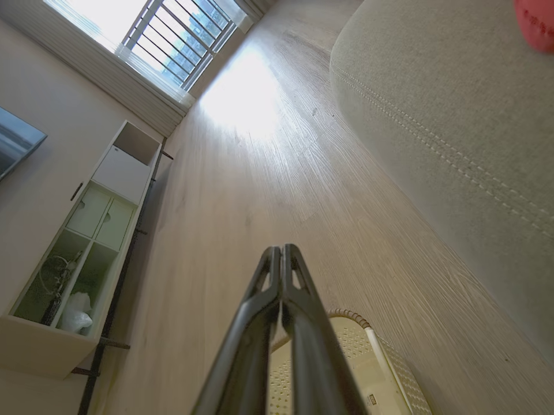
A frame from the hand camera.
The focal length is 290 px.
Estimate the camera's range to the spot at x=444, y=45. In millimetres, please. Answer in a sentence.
The distance between the lens and the spot at x=444, y=45 is 218 mm.
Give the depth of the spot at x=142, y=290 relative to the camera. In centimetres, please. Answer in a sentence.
The z-distance from the camera to the spot at x=142, y=290 is 156.9 cm.
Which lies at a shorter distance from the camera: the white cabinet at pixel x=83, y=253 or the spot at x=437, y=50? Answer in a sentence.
Looking at the white cabinet at pixel x=83, y=253 and the spot at x=437, y=50, the camera sits closer to the spot at x=437, y=50.
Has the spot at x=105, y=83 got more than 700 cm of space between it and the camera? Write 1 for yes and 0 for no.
0
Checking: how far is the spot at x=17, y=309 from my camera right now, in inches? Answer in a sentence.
The spot at x=17, y=309 appears at a camera distance of 47.8 in.
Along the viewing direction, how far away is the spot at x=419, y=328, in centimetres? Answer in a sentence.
The camera is separated from the spot at x=419, y=328 by 47.0 cm.
